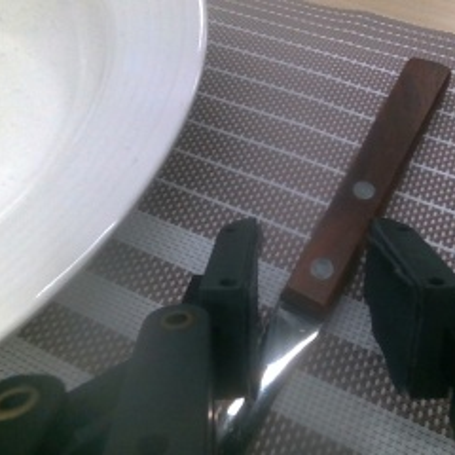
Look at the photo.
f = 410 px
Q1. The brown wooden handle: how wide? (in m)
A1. ~0.014 m

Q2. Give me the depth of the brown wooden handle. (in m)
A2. ~0.105 m

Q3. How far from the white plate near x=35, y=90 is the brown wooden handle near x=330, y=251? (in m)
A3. ~0.114 m

